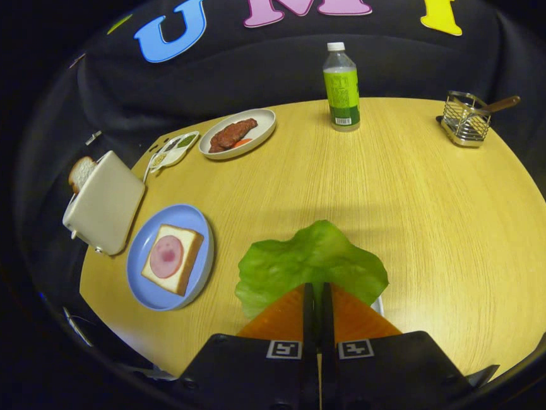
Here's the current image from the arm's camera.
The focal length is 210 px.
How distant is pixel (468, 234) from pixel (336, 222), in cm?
18.1 cm

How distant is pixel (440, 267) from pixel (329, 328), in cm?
18.2 cm

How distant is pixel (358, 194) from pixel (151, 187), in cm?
52.5 cm

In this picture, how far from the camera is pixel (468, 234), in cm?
17.1 cm

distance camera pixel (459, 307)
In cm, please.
12.6 cm

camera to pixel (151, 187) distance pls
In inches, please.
20.1 in

